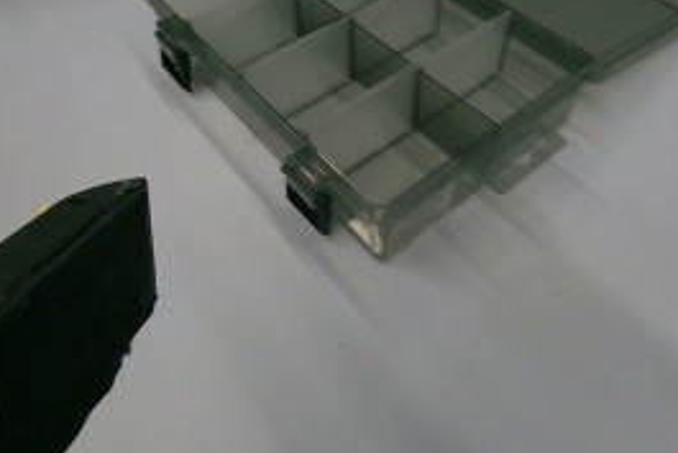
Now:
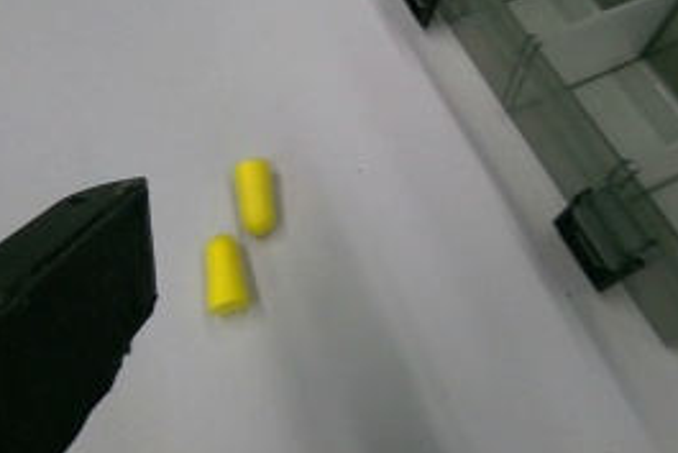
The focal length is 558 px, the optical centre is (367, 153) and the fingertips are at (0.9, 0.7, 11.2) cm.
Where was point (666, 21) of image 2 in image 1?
[351, 49]
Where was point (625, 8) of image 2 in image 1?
[305, 41]
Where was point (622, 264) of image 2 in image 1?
[318, 202]
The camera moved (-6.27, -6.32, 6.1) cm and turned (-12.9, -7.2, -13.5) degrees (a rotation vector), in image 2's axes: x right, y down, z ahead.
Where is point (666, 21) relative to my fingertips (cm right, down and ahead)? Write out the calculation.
Same point in image 1: (351, 49)
Lens distortion: small
Corrected for the turn = (351, 49) rotated by (12.9, 7.2, 13.5) degrees = (465, -82)
Shift in x = 465 - 666 = -201 px
Pixels from centre = 465 - 367 = 98 px
Depth = (focal length * move right - pixels from centre * move ahead) / shift = (558 * (-6.27) - 98 * 6.1) / (-201) = (-3498.66 - 597.8) / (-201) = -4096.46 / (-201) = 20.4 cm
Right of the camera = (x - centre x) * depth / focal length = (666 - 367) * 20.4 / 558 = 10.9 cm
Down from the camera = (y - centre y) * depth / focal length = (21 - 153) * 20.4 / 558 = -4.8 cm
Offset = (right, down, depth) - fingertips = (10.9, -4.8, 20.4) - (0.9, 0.7, 11.2) = (10.0, -5.5, 9.2) cm
Would closing now pinch that exact spot? no
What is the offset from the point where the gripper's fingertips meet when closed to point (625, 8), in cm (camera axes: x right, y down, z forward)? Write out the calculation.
Same point in image 1: (305, 41)
Lens distortion: small
Corrected for the turn = (305, 41) rotated by (12.9, 7.2, 13.5) degrees = (418, -101)
Shift in x = 418 - 625 = -207 px
Pixels from centre = 418 - 367 = 51 px
Depth = (focal length * move right - pixels from centre * move ahead) / shift = (558 * (-6.27) - 51 * 6.1) / (-207) = (-3498.66 - 311.1) / (-207) = -3809.76 / (-207) = 18.4 cm
Right of the camera = (x - centre x) * depth / focal length = (625 - 367) * 18.4 / 558 = 8.5 cm
Down from the camera = (y - centre y) * depth / focal length = (8 - 153) * 18.4 / 558 = -4.8 cm
Offset = (right, down, depth) - fingertips = (8.5, -4.8, 18.4) - (0.9, 0.7, 11.2) = (7.6, -5.5, 7.2) cm
Would closing now pinch that exact spot? no
